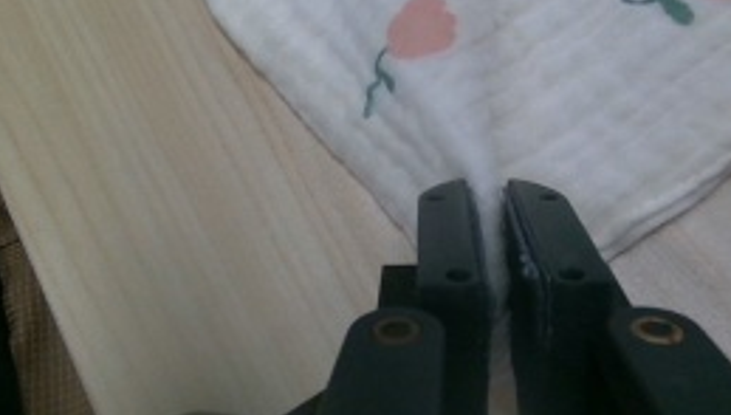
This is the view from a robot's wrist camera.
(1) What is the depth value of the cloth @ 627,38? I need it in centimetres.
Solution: 12.2 cm
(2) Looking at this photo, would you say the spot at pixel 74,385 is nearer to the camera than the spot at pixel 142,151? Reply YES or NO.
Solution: NO
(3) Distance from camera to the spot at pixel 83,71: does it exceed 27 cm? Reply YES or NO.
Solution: NO
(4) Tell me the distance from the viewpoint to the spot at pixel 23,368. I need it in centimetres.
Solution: 20.5 cm
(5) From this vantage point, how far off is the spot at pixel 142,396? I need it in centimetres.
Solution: 12.1 cm
